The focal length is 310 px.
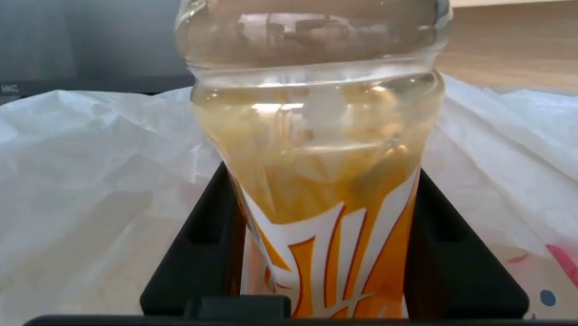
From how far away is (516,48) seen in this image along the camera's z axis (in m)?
0.279

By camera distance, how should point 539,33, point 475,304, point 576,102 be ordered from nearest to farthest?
1. point 475,304
2. point 576,102
3. point 539,33

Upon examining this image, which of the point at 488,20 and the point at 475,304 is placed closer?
the point at 475,304

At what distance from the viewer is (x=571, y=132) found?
0.422 ft

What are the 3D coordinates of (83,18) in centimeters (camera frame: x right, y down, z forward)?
(-20.2, -14.2, 30.6)

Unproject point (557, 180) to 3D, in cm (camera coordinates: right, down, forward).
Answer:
(11.5, 0.8, 13.2)

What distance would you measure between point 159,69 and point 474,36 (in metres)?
0.300

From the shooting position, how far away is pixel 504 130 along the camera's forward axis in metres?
0.138

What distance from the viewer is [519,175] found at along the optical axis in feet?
0.454

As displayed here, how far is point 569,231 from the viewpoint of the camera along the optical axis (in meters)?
0.135

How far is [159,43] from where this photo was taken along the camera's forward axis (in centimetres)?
29.4

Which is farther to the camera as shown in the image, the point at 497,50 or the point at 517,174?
the point at 497,50

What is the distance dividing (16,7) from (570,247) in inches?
18.85

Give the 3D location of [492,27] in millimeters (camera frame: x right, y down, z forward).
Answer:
(184, -123, 278)

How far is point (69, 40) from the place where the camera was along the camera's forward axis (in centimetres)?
31.5

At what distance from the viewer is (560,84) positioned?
0.281 metres

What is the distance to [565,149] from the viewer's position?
0.425 feet

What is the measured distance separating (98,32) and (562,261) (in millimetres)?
393

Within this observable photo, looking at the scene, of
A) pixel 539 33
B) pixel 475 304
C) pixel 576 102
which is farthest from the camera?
pixel 539 33

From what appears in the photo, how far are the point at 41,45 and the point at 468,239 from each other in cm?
41.3

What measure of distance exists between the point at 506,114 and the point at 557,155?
1.04 inches

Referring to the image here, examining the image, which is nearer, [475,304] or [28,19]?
[475,304]
